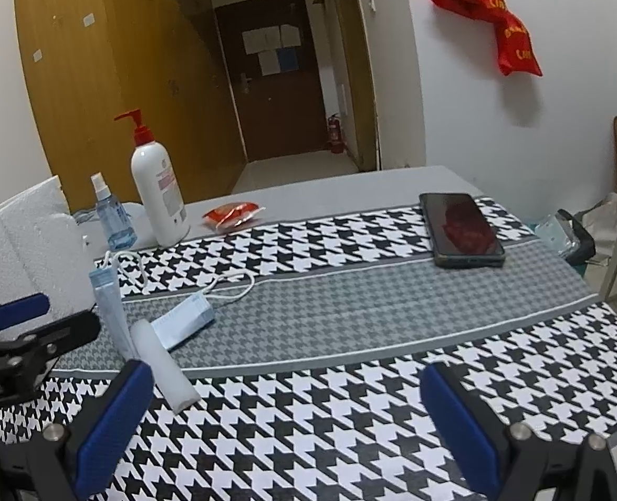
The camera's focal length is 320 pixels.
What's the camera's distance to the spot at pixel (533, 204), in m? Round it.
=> The depth is 1.39 m.
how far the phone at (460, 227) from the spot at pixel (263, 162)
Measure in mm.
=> Straight line: 3737 mm.
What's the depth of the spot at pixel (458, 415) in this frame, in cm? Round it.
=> It's roughly 8 cm from the lens.
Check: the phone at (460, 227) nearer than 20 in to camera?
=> Yes.
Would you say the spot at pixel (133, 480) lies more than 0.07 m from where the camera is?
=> Yes.
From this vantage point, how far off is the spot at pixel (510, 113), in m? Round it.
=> The depth is 1.16 m.
